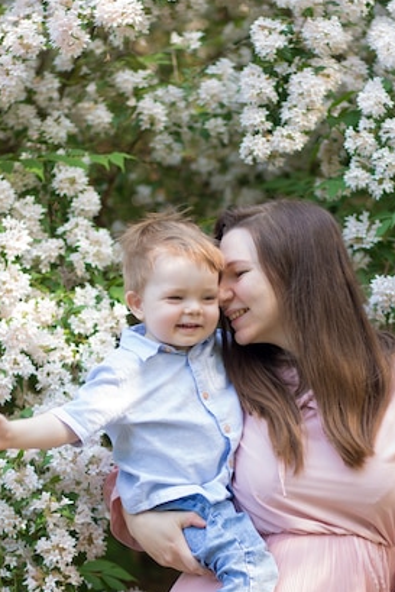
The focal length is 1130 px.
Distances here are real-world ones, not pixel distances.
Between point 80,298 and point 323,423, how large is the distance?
40.7 inches

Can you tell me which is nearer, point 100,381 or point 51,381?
point 100,381

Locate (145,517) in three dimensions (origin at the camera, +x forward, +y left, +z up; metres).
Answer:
(2.64, 0.12, -0.52)

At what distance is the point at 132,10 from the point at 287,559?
1809 millimetres

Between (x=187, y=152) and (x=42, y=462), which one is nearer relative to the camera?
(x=42, y=462)

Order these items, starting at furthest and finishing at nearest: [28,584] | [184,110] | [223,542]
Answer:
[184,110] > [28,584] > [223,542]

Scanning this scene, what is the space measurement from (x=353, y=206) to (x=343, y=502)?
160 cm

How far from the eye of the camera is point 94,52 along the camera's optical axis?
434cm

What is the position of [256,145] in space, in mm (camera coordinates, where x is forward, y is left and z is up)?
(3746, -194, 493)

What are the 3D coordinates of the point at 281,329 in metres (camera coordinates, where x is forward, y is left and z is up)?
(2.79, -0.21, -0.08)

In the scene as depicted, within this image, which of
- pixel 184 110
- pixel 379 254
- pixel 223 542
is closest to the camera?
pixel 223 542

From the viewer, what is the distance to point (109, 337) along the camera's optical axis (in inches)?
129

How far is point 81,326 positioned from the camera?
3.31m

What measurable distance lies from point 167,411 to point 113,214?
216cm

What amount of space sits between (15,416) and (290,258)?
3.46 feet

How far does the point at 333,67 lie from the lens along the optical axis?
379 centimetres

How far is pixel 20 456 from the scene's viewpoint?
3.08 m

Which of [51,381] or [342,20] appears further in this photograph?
[342,20]

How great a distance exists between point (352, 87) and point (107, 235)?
1001 mm

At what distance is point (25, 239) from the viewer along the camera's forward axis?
338cm

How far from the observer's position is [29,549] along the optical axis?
3090mm

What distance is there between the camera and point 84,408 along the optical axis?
2.52m

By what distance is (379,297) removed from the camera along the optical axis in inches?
131
